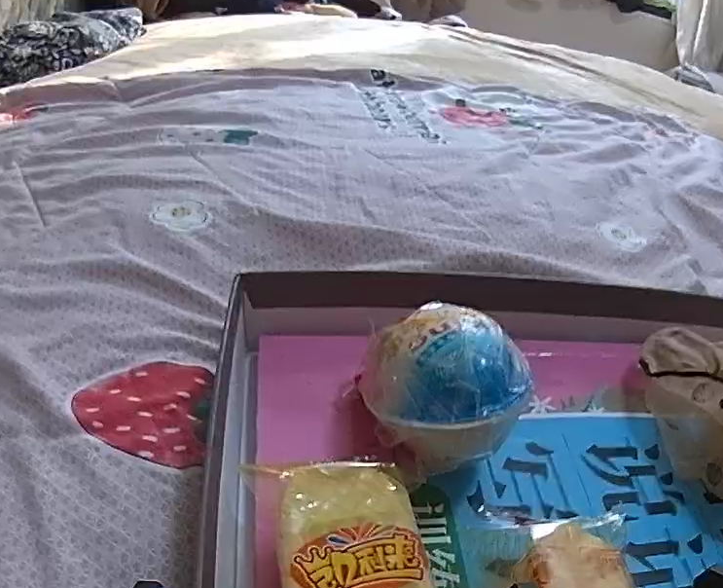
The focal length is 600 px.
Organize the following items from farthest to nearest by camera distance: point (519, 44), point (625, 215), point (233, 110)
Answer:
point (519, 44), point (233, 110), point (625, 215)

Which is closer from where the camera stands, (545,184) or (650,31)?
(545,184)

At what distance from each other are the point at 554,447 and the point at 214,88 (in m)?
0.514

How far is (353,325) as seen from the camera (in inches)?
10.16

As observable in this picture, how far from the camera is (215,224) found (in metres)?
0.330

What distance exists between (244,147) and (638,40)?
2731mm

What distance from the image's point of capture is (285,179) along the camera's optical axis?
15.13 inches

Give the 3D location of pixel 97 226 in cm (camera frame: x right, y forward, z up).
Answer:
(-15.2, 32.7, 4.5)

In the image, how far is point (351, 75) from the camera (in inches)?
25.92

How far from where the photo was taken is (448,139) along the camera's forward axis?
49.4 cm

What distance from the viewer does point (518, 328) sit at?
269 millimetres

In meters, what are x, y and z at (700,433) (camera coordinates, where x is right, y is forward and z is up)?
(0.131, 0.201, -0.047)

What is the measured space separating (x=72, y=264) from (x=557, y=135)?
1.484 ft

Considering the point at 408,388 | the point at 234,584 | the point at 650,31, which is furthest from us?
the point at 650,31

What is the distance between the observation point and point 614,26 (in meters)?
2.457

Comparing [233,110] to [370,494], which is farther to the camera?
[233,110]

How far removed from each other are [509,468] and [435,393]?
0.191 feet

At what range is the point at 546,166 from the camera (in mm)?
460

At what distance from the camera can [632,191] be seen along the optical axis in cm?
44.2

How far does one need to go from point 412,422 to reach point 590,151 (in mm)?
437

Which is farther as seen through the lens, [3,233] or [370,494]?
[3,233]

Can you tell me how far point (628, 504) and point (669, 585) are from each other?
3.6cm

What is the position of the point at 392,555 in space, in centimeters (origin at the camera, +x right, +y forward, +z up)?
(0.8, 14.4, -6.7)
